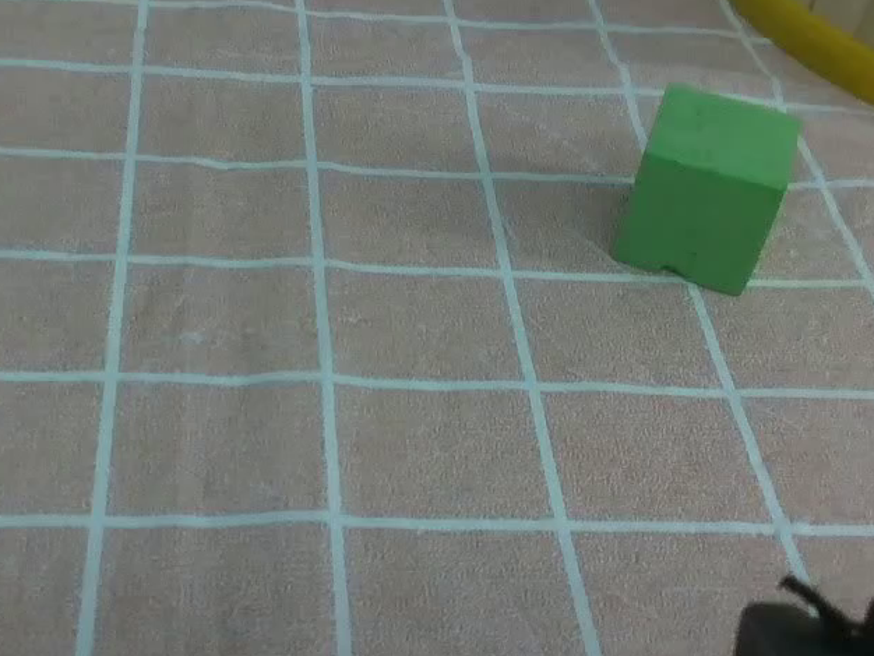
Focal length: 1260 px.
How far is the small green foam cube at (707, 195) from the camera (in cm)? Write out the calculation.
Real span ≈ 4.7 cm
Endpoints: (681, 275), (738, 101)
Span in pixels = sqrt((738 - 681)^2 + (275 - 101)^2) = 183 px
Depth = focal length * real span / span in pixels = 1260 * 4.7 / 183 = 32.4 cm
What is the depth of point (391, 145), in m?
0.362
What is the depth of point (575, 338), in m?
0.313
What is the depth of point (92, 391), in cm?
28.5
